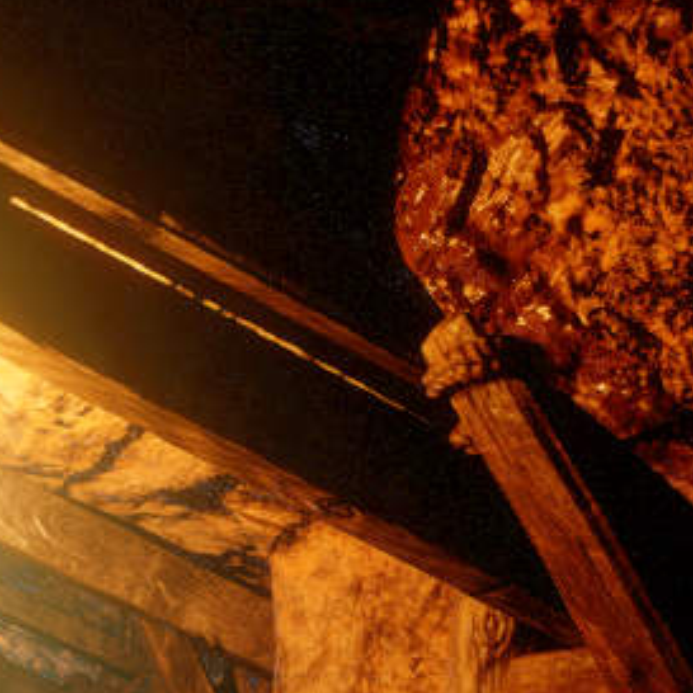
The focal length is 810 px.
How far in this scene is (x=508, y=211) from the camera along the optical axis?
4.50 ft

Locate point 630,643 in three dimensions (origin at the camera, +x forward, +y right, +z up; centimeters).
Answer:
(140, 45, -49)

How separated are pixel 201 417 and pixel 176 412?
55 millimetres

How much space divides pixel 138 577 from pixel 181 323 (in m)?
1.75

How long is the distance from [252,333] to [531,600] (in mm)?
864

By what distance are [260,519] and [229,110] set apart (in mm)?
1593

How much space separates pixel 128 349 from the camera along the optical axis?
66.0 inches

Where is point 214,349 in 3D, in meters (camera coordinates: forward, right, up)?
(1.77, -0.30, -0.01)

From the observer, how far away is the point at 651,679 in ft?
4.56

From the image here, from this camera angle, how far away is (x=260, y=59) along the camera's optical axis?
157 centimetres

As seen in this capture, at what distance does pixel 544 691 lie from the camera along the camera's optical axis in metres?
1.89

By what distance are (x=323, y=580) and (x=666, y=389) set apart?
175 centimetres

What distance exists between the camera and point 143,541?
3.20 m

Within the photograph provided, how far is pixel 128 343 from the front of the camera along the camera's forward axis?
1.68 meters

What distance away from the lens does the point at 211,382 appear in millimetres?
1736

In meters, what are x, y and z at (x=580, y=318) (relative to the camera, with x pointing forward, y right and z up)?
(1.36, 0.33, 0.03)

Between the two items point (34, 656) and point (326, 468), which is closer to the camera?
point (326, 468)

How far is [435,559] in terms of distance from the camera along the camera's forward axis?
1.87 metres

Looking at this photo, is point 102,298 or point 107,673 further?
point 107,673

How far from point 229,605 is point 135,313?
1.92 metres

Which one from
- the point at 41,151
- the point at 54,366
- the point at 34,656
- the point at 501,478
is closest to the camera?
the point at 41,151

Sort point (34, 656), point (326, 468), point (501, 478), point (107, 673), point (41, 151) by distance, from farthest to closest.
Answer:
point (34, 656), point (107, 673), point (326, 468), point (501, 478), point (41, 151)

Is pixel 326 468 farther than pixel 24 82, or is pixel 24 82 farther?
pixel 326 468
